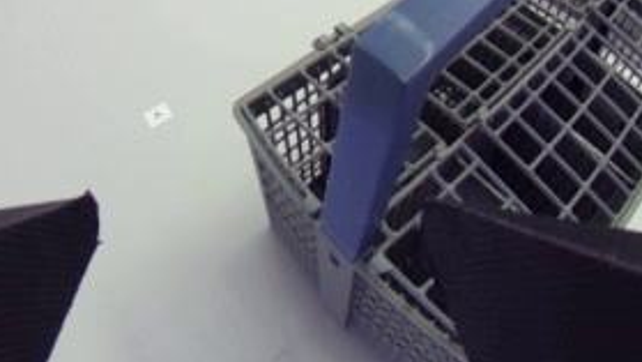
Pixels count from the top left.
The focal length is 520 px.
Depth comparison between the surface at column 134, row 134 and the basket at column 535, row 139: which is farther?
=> It would be the surface at column 134, row 134.
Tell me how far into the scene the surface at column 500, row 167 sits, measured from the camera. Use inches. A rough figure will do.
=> Around 8 in.
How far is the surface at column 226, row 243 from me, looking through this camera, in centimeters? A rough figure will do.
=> I'd estimate 31 cm.
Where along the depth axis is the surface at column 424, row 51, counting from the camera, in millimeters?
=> The camera is 107 mm from the surface at column 424, row 51.
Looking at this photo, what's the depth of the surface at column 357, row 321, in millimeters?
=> Around 266 mm.
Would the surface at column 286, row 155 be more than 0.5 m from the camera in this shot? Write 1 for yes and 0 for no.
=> 0
